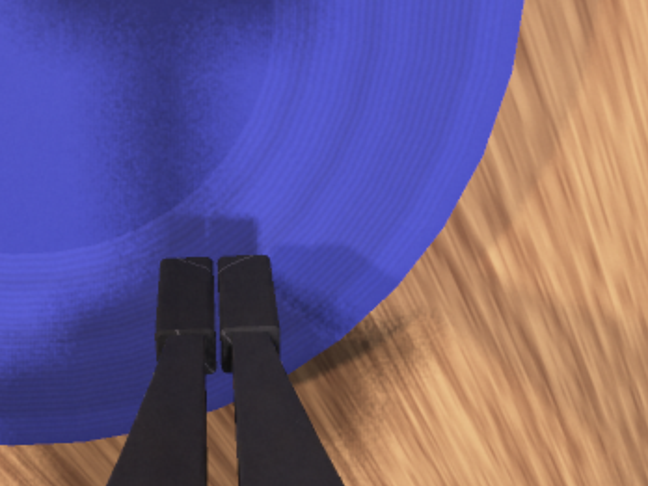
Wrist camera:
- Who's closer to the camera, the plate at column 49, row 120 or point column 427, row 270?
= plate at column 49, row 120
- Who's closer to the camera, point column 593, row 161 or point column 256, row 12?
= point column 256, row 12
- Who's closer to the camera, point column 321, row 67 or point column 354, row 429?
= point column 321, row 67
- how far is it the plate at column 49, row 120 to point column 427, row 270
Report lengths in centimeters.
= 9.6
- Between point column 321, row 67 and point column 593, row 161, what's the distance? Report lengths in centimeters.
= 7.0
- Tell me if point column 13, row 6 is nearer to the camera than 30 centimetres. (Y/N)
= Y
